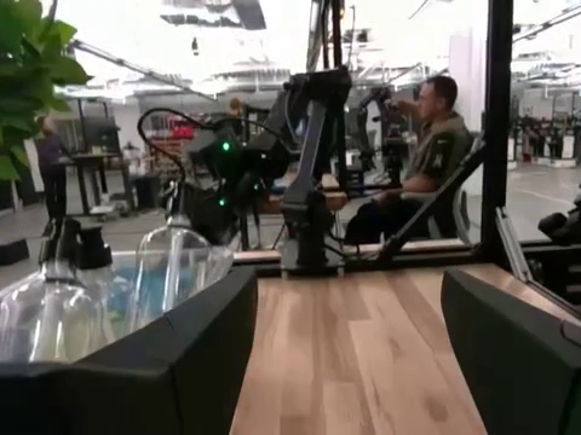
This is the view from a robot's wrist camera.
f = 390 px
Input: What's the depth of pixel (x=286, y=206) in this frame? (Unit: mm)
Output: 766
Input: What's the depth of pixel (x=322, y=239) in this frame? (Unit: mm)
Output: 796
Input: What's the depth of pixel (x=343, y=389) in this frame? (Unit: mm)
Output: 433
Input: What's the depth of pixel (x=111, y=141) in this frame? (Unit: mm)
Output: 4997
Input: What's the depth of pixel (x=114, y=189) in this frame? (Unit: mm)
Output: 5058
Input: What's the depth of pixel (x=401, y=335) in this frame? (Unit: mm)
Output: 547
